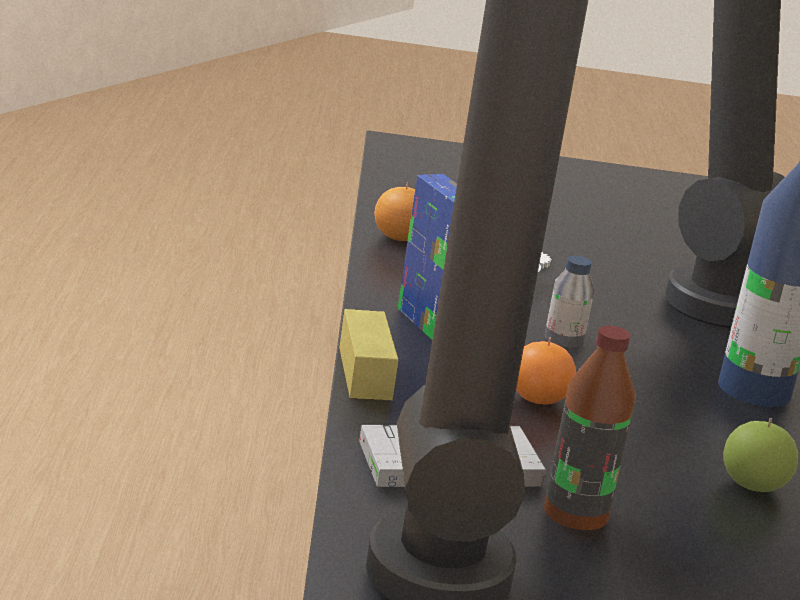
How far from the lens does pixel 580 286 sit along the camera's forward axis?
1.75m

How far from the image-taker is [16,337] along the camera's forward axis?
10.226 feet

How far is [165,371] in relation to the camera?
10.055 feet

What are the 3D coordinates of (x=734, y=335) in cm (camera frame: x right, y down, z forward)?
(39.5, 4.2, 169.6)

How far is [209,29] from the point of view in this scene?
5370 millimetres

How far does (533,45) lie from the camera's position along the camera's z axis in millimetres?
1052

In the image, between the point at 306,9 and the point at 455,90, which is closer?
the point at 455,90

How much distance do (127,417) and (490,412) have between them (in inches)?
70.88

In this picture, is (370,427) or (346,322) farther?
(346,322)

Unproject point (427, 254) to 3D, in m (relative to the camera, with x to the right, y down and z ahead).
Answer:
(0.033, -0.055, 1.733)

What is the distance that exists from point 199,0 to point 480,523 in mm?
4333

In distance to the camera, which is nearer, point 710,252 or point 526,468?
point 526,468

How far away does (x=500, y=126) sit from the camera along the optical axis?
1.08 meters

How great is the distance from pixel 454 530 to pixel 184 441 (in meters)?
1.68

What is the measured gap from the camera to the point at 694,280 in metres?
1.94

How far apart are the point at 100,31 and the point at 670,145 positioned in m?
2.05

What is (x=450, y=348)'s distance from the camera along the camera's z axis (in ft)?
3.81
